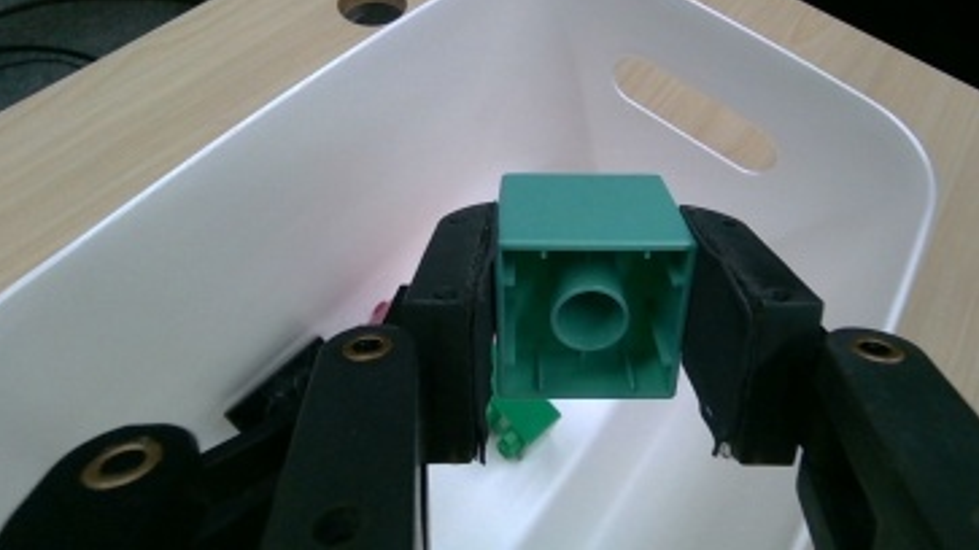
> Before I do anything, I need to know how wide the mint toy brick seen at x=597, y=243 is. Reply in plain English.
Roughly 2.8 cm.
